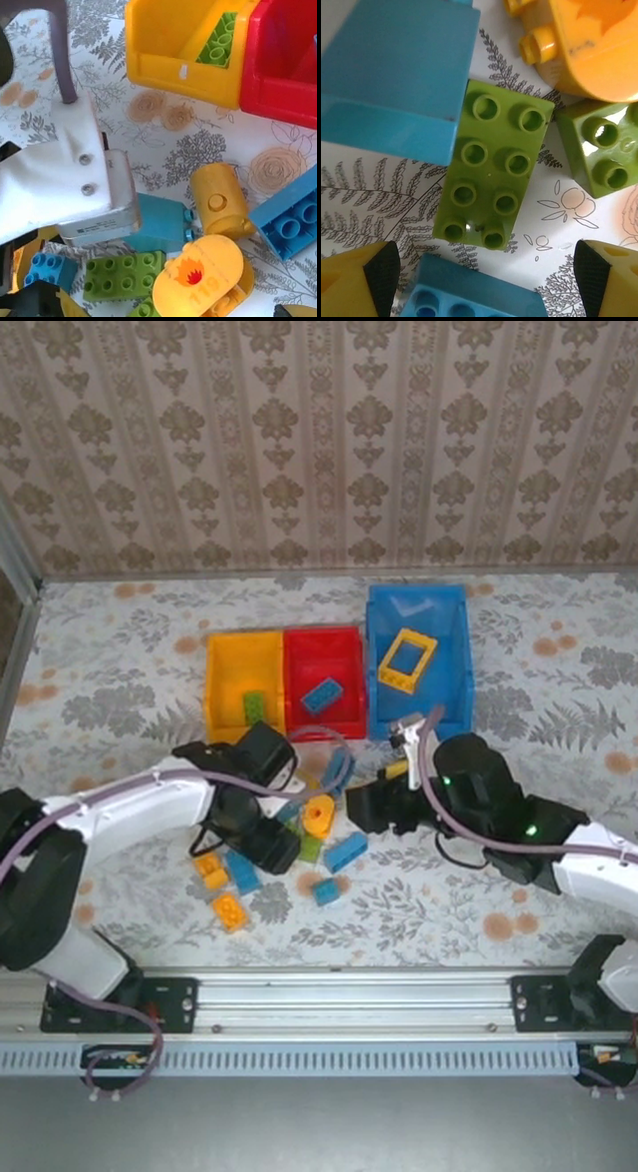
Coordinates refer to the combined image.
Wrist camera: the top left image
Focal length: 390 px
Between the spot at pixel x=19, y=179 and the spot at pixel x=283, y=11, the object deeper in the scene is the spot at pixel x=283, y=11.
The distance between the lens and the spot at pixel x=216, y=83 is 30.4 centimeters.
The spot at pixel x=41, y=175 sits 18.8 centimeters from the camera.
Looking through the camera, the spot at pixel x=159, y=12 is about 36.1 centimeters away.
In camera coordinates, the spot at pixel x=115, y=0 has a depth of 50.9 centimeters.
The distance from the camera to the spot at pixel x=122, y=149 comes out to 36.3 centimeters.
